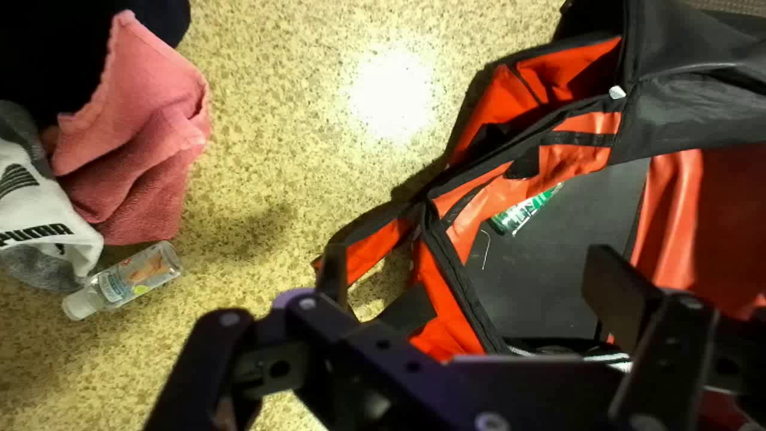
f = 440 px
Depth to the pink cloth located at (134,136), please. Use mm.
347mm

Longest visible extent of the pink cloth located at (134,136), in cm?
16.8cm

